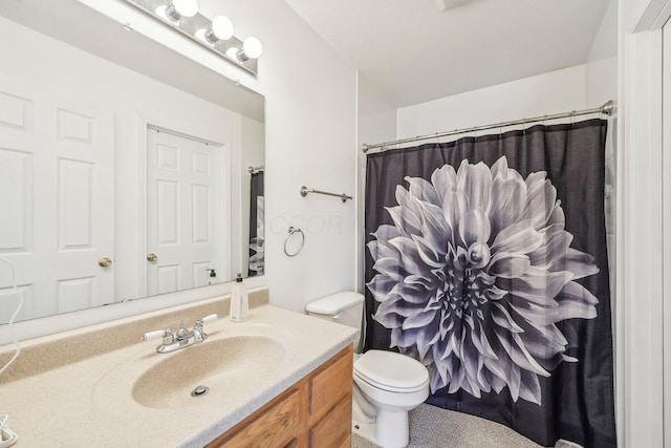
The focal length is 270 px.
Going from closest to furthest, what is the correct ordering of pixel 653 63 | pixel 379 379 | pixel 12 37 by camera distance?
pixel 12 37 < pixel 653 63 < pixel 379 379

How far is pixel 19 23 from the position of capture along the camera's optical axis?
73cm

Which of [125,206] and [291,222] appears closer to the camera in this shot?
[125,206]

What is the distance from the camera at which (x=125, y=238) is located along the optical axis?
92cm

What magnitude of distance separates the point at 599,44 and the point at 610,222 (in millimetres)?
1084

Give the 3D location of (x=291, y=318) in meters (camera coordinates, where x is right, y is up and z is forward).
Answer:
(-0.19, -0.41, 1.17)

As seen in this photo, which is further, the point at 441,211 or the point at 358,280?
the point at 358,280

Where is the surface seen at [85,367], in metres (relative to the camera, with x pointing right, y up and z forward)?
(-0.70, -0.40, 0.76)

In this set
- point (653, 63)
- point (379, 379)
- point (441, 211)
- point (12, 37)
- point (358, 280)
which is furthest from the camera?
point (358, 280)

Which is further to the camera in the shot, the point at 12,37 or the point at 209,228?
the point at 209,228

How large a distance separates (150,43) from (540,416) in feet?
8.28

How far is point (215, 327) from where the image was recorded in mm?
1062

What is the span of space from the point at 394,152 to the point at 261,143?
1002mm

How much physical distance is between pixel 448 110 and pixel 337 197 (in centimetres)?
143

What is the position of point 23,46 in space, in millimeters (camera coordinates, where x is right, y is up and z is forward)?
(-835, 474, 733)

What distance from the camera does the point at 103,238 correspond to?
0.87 m

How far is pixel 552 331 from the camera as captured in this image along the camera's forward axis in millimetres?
1487

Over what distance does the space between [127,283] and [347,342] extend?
787 millimetres

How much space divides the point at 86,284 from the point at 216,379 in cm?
51

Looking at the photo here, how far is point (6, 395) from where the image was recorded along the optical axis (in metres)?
0.64

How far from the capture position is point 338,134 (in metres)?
1.93

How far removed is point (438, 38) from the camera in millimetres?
1727

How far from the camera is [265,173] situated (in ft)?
4.58
